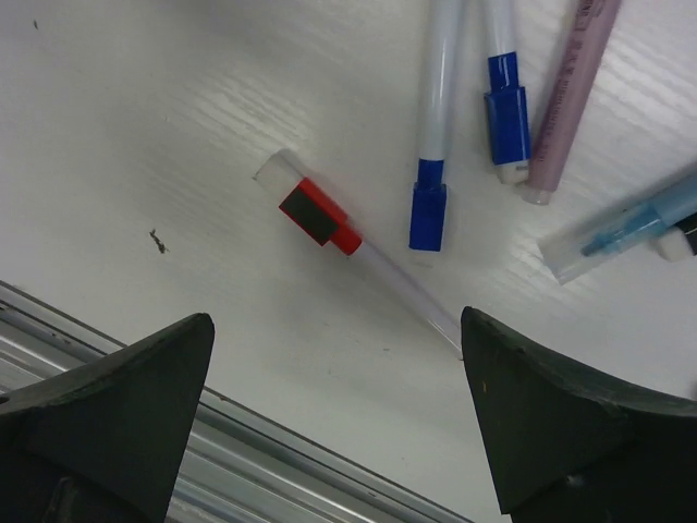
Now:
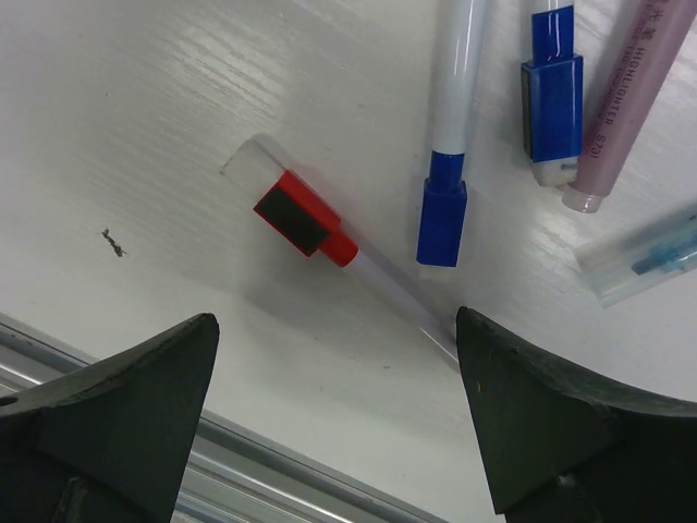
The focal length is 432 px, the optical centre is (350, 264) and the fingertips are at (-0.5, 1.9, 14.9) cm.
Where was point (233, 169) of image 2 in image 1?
[263, 175]
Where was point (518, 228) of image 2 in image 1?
[489, 219]
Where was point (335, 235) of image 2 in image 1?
[343, 228]
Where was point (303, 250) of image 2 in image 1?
[317, 240]
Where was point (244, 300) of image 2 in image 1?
[265, 288]
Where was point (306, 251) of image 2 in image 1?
[320, 241]
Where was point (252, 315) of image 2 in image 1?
[270, 302]
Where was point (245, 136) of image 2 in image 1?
[273, 150]
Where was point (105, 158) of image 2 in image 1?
[159, 170]
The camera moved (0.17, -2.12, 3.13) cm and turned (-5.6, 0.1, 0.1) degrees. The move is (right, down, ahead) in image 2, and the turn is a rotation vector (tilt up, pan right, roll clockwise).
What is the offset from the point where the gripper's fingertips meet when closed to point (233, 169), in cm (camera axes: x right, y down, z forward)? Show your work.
In image 1: (263, 175)
Lens distortion: small
Corrected for the turn = (263, 175) rotated by (5.6, -0.1, -0.1) degrees = (260, 130)
Disparity in y = 130 - 169 = -39 px
Pixels from centre = 130 - 264 = -134 px
Depth = (focal length * move down - pixels from centre * move ahead) / disparity = (432 * (-2.12) - (-134) * 3.13) / (-39) = (-915.84 - (-419.42)) / (-39) = -496.42 / (-39) = 12.7 cm
Right of the camera = (x - centre x) * depth / focal length = (233 - 350) * 12.7 / 432 = -3.4 cm
Down from the camera = (y - centre y) * depth / focal length = (169 - 264) * 12.7 / 432 = -2.8 cm
Offset = (right, down, depth) - fingertips = (-3.4, -2.8, 12.7) - (-0.5, 1.9, 14.9) = (-2.9, -4.7, -2.2) cm
Between the fingers? no
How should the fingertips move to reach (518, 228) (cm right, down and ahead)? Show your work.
In image 1: (489, 219)
Lens distortion: small
Corrected for the turn = (489, 219) rotated by (5.6, -0.1, -0.1) degrees = (490, 176)
Disparity in y = 176 - 228 = -52 px
Pixels from centre = 176 - 264 = -88 px
Depth = (focal length * move down - pixels from centre * move ahead) / disparity = (432 * (-2.12) - (-88) * 3.13) / (-52) = (-915.84 - (-275.44)) / (-52) = -640.4 / (-52) = 12.3 cm
Right of the camera = (x - centre x) * depth / focal length = (518 - 350) * 12.3 / 432 = 4.8 cm
Down from the camera = (y - centre y) * depth / focal length = (228 - 264) * 12.3 / 432 = -1.0 cm
Offset = (right, down, depth) - fingertips = (4.8, -1.0, 12.3) - (-0.5, 1.9, 14.9) = (5.3, -2.9, -2.6) cm
Between the fingers? no
